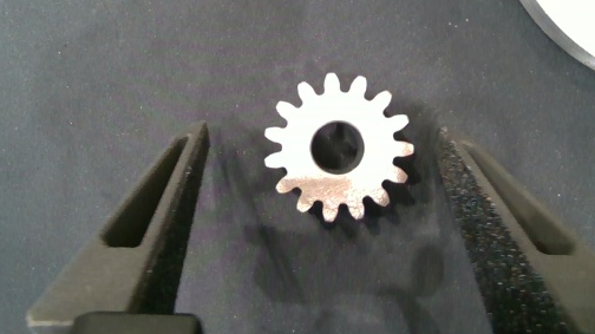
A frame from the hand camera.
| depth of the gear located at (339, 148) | 13 cm |
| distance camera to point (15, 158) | 14 cm |
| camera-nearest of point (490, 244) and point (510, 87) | point (490, 244) |
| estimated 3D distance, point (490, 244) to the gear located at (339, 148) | 6 cm |
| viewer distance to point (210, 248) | 14 cm |
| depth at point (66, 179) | 14 cm |
